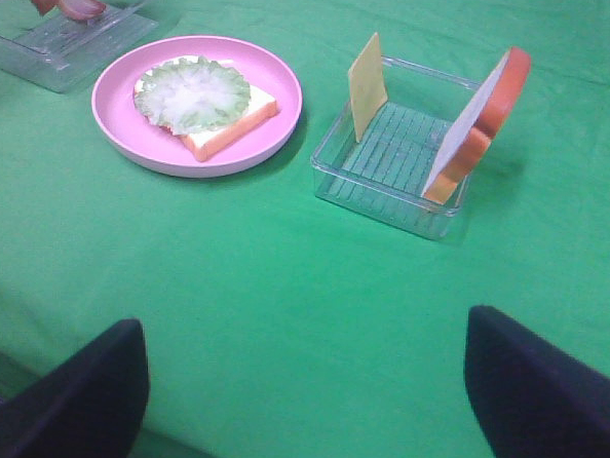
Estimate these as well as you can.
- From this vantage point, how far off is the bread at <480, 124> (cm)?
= 39
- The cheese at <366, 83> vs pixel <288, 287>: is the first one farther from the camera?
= Yes.
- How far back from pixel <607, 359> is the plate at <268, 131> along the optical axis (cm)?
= 12
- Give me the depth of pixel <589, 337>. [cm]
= 41
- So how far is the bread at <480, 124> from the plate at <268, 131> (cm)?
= 21
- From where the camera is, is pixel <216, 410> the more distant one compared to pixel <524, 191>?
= No.
